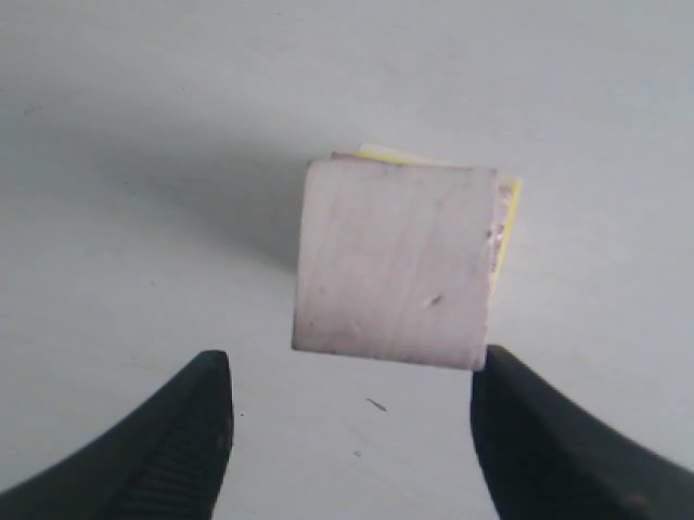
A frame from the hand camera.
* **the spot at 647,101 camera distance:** 316 millimeters.
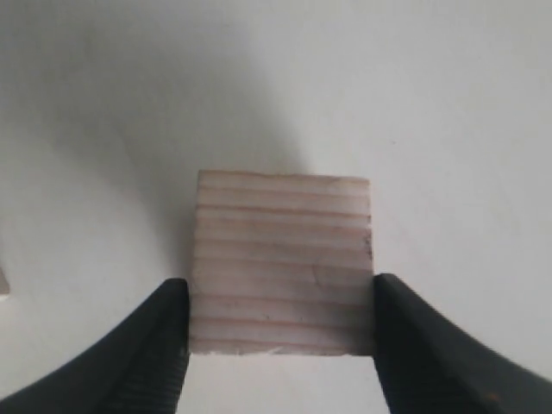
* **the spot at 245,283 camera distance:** 110 millimeters.
